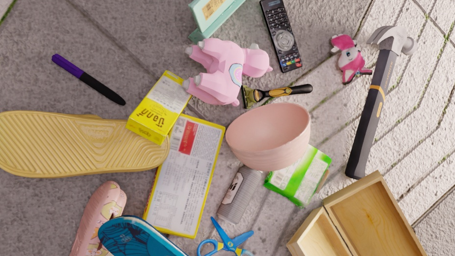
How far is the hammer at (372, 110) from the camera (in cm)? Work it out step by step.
Edge pixels: (403, 27), (345, 174)
True size parallel to the image plane ≈ 31.2 cm
Size in pixels = √((403 − 345)² + (174 − 27)²) = 158 px
Focal length ≈ 450 px
Distance from the camera = focal length × true size ÷ size in pixels = 450 × 31.2 ÷ 158 = 88.9 cm
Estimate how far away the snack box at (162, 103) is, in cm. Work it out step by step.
Edge pixels: (179, 76), (141, 136)
True size parallel to the image plane ≈ 11.4 cm
Size in pixels = √((179 − 141)² + (136 − 76)²) = 71 px
Distance from the camera = focal length × true size ÷ size in pixels = 450 × 11.4 ÷ 71 = 72.3 cm
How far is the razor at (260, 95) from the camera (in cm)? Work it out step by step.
Edge pixels: (242, 98), (312, 86)
True size parallel to the image plane ≈ 13.4 cm
Size in pixels = √((312 − 242)² + (98 − 86)²) = 71 px
Distance from the camera = focal length × true size ÷ size in pixels = 450 × 13.4 ÷ 71 = 84.9 cm
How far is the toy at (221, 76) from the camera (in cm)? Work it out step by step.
Edge pixels: (185, 53), (266, 53)
True size parallel to the image plane ≈ 14.0 cm
Size in pixels = 266 − 185 = 81 px
Distance from the camera = focal length × true size ÷ size in pixels = 450 × 14.0 ÷ 81 = 77.8 cm
